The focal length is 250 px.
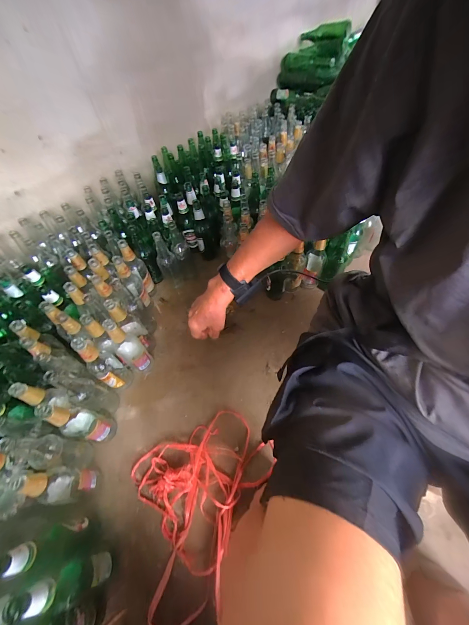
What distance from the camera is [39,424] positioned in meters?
0.605

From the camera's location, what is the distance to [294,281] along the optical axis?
940mm

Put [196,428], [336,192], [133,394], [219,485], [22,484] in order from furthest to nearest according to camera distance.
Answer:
[133,394]
[196,428]
[219,485]
[22,484]
[336,192]

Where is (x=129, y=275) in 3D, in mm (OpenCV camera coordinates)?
(-338, -118, 812)

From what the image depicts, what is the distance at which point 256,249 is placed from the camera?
0.450 metres

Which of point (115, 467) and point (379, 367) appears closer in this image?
point (379, 367)

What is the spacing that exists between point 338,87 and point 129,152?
1.154m

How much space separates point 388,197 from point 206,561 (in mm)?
742

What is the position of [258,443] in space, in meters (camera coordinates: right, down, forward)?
(0.066, 0.354, 0.682)

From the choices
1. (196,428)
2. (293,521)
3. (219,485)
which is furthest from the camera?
(196,428)

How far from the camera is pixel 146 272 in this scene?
3.034ft

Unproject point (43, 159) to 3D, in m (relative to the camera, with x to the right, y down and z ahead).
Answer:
(-0.669, -0.538, 0.884)

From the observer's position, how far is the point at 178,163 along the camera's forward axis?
1090 mm

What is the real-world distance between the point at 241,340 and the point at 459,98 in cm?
77.3

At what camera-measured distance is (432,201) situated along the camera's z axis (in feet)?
0.636

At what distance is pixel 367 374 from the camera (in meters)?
0.312

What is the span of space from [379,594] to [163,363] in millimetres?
746

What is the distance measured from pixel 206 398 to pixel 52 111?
41.86 inches

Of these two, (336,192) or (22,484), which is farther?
(22,484)

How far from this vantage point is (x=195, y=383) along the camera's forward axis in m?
0.800

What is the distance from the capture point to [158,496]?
616mm

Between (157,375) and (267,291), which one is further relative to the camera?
(267,291)

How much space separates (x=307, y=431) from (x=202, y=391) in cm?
55.0
